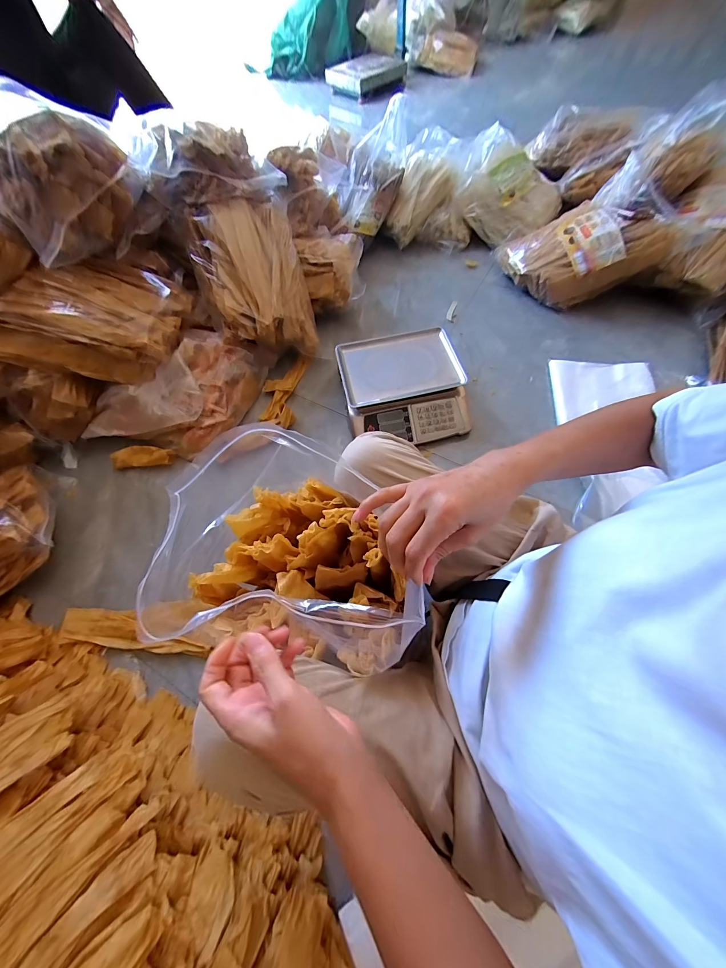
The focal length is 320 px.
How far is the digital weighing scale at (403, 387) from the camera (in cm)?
94.1
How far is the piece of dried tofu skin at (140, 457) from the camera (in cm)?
92.2
